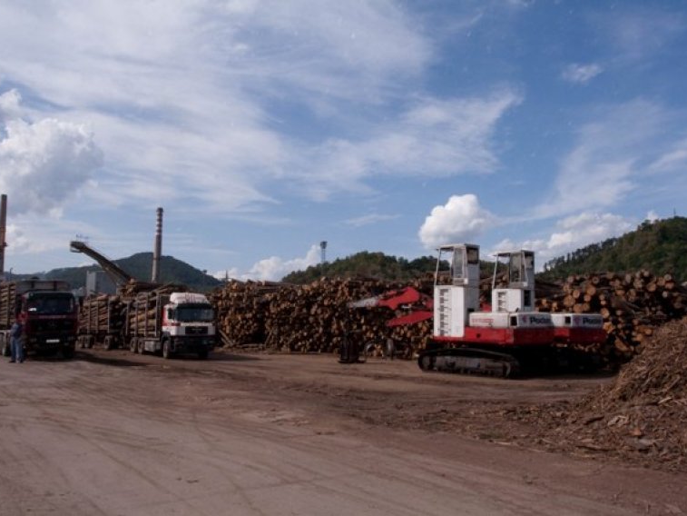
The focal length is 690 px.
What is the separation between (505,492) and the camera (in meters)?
6.65

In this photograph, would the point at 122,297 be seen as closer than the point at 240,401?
No

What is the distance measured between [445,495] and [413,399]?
738 centimetres

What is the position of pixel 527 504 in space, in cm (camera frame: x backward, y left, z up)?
(-627, -168, -224)

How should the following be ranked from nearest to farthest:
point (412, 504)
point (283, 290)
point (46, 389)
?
1. point (412, 504)
2. point (46, 389)
3. point (283, 290)

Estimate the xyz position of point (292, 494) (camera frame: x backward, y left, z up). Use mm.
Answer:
(-6606, 486, -2261)

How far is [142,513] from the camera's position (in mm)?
6011

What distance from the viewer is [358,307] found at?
2562 cm

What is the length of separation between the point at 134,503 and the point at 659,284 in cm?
1801

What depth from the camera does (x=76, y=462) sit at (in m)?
8.01

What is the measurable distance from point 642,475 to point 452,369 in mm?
12096

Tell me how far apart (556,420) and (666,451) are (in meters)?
2.61

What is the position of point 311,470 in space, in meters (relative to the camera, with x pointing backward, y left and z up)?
(-7.59, 0.35, -2.33)

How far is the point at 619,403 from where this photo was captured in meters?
9.76

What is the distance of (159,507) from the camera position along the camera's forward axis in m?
6.21

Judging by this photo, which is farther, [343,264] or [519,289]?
[343,264]

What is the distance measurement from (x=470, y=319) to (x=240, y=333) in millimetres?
17846

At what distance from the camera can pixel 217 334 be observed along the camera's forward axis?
35369 mm

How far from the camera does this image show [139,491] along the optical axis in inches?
266

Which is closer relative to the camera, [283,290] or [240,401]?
[240,401]

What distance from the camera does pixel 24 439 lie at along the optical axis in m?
9.55

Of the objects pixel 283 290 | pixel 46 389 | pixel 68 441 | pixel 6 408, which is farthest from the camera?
pixel 283 290

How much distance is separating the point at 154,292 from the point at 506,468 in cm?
2505
